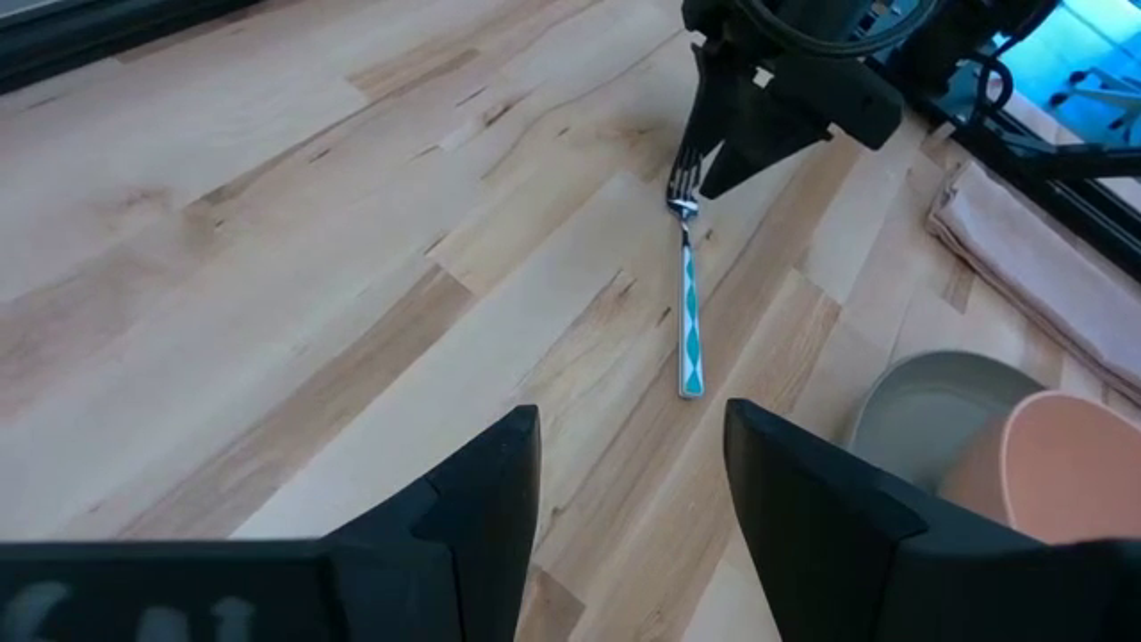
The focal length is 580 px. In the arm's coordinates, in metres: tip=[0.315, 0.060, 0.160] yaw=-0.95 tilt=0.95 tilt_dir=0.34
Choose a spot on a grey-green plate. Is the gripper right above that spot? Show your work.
Grey-green plate: at (949, 391)
Where the gripper would land: (460, 568)
Gap right in the image ≈ 0.297 m
Gap up in the image ≈ 0.117 m
Image right, in the arm's axes = (cos(yaw), sin(yaw)) = (cos(-0.95), sin(-0.95)) = (0.582, -0.813)
Image up, in the arm's axes = (-sin(yaw), cos(yaw)) = (0.813, 0.582)
Move = gap right · image right + gap up · image up = 0.297 · (0.582, -0.813) + 0.117 · (0.813, 0.582) = (0.268, -0.173) m
Target = tip + move = (0.315, 0.060) + (0.268, -0.173) = (0.583, -0.113) m
Distance to move = √(0.268² + (-0.173)²) = 0.319 m
Lined up (within 0.02 m)? 0.319 ≥ 0.02, so no
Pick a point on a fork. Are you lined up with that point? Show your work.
Fork: at (687, 163)
Where the gripper would land: (460, 568)
Gap right in the image ≈ 0.121 m
Gap up in the image ≈ 0.259 m
Image right, in the arm's axes = (cos(yaw), sin(yaw)) = (cos(-0.95), sin(-0.95)) = (0.582, -0.813)
Image up, in the arm's axes = (-sin(yaw), cos(yaw)) = (0.813, 0.582)
Move = gap right · image right + gap up · image up = 0.121 · (0.582, -0.813) + 0.259 · (0.813, 0.582) = (0.281, 0.052) m
Target = tip + move = (0.315, 0.060) + (0.281, 0.052) = (0.596, 0.112) m
Distance to move = √(0.281² + 0.052²) = 0.286 m
Lined up (within 0.02 m)? 0.286 ≥ 0.02, so no
